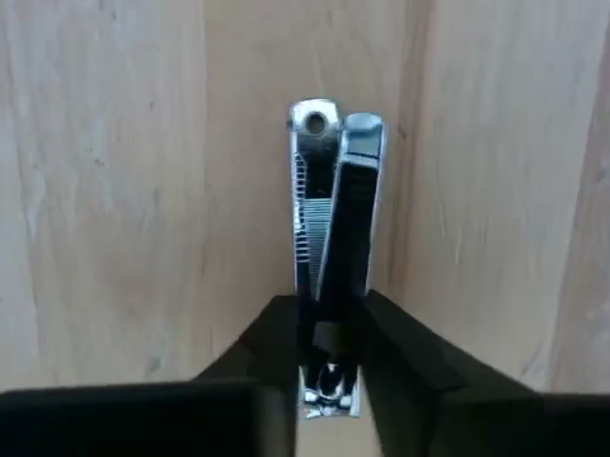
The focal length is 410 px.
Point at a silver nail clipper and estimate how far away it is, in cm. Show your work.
Position in the image: (336, 144)
Edge pixels: (336, 103), (348, 414)
Size in pixels = sqrt((348 - 336)^2 + (414 - 103)^2) = 311 px
Physical size ≈ 7.7 cm
Distance from the camera = focal length * physical size / size in pixels = 410 * 7.7 / 311 = 10.2 cm
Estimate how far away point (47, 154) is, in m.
0.10
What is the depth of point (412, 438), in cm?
6.9
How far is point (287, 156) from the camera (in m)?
0.10
